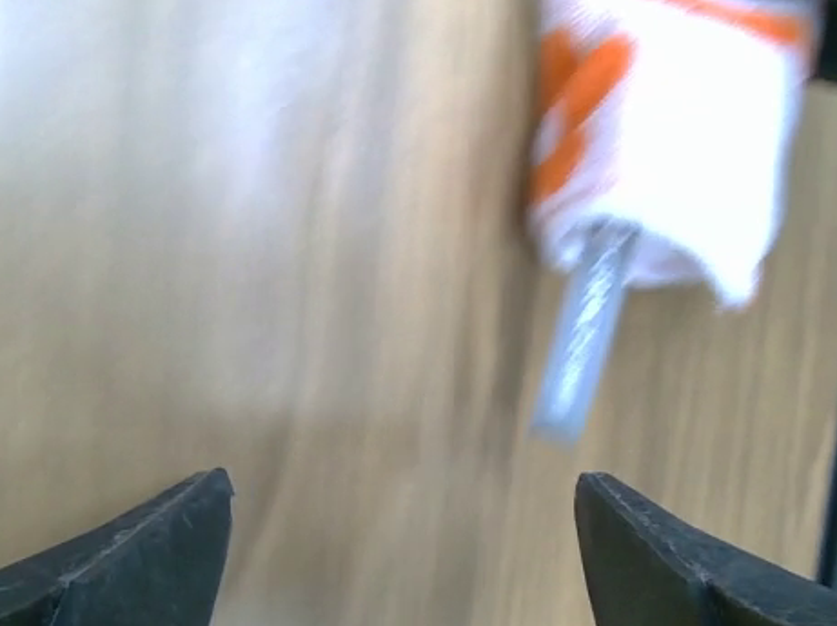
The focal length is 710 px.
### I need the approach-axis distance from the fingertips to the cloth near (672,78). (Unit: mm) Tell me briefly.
Around 80 millimeters to go.

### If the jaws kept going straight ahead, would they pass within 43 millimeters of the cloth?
No.

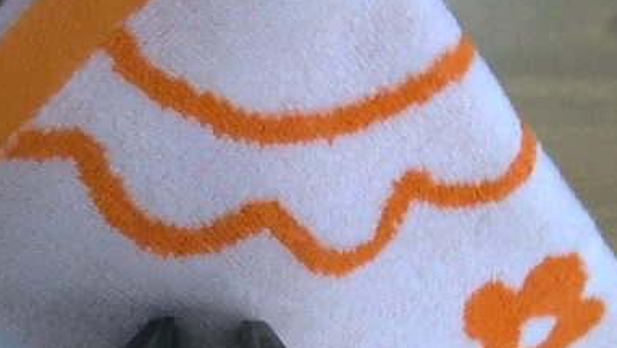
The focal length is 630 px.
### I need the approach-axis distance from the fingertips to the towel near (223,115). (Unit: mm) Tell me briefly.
Around 25 millimeters to go.

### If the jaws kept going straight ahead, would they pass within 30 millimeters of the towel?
No.

